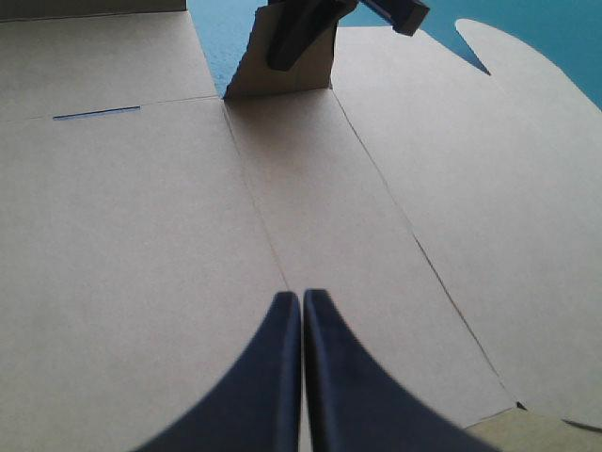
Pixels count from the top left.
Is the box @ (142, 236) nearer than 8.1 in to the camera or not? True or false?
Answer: False
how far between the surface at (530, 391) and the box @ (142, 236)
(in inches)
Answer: 10 in
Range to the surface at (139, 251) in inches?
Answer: 12 in
